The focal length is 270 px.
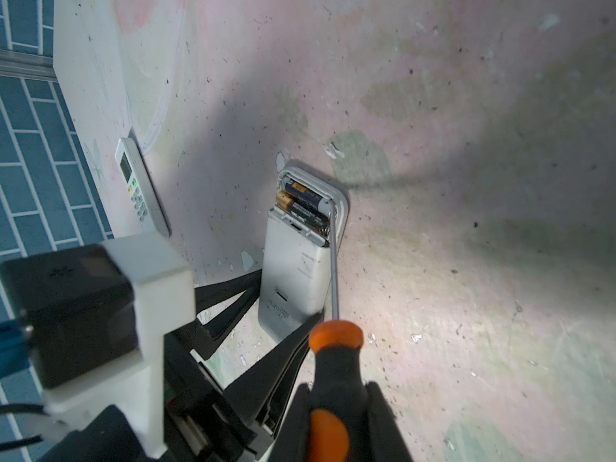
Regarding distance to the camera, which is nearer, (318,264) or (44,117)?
(318,264)

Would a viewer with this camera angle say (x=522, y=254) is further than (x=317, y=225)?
No

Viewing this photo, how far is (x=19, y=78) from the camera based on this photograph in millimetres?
624

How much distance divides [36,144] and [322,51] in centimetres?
72.6

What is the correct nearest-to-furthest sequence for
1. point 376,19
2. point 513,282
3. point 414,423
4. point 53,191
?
point 513,282 → point 376,19 → point 414,423 → point 53,191

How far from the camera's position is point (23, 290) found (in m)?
0.084

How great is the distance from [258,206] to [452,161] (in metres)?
0.150

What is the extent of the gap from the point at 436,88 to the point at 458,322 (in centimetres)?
10.3

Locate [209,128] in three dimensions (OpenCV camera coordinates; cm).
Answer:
(-8.4, -8.3, 24.8)

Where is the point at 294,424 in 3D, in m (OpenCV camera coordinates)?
(-0.003, 0.044, 0.063)

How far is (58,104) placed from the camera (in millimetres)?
651

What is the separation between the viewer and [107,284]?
0.093 meters

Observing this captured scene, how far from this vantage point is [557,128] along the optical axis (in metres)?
0.087

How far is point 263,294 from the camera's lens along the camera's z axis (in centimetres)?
21.7

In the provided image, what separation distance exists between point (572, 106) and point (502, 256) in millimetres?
55

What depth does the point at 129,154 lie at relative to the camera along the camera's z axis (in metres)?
0.365

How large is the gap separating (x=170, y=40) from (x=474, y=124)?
0.270 meters

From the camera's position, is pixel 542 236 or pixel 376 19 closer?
pixel 542 236

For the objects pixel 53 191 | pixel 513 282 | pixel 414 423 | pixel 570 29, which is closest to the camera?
pixel 570 29

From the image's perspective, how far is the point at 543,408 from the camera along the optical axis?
10.5 cm

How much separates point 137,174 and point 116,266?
309 mm

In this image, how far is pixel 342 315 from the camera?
18.1 centimetres

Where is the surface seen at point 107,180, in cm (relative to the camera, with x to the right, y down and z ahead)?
(-35.9, -8.4, 53.1)
